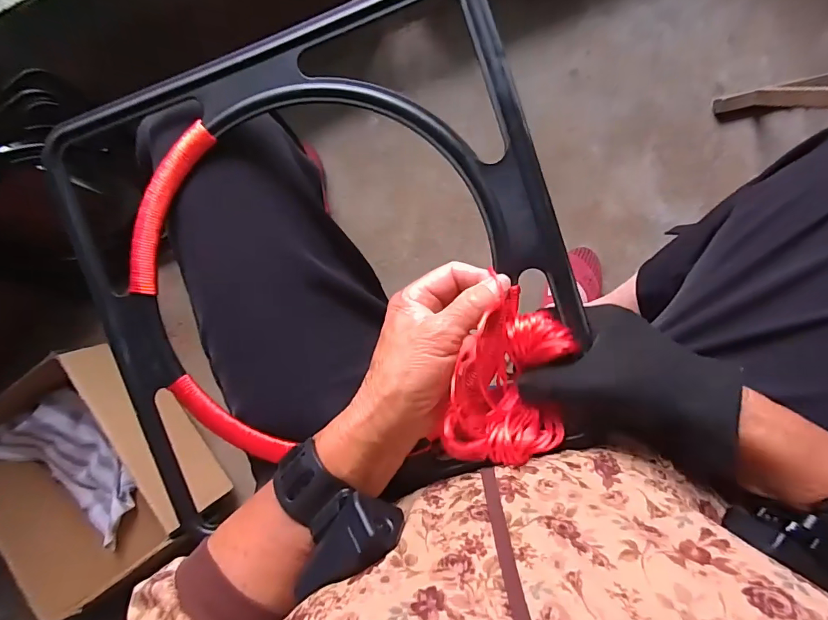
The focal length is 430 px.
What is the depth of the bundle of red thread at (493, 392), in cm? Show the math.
Edge pixels: (517, 285), (477, 462)
Actual span ≈ 11.7 cm
Span in the image = √((517 - 477)² + (462 - 285)²) = 181 px
Distance from the camera = focal length · actual span / span in the image = 430 · 11.7 / 181 = 27.8 cm
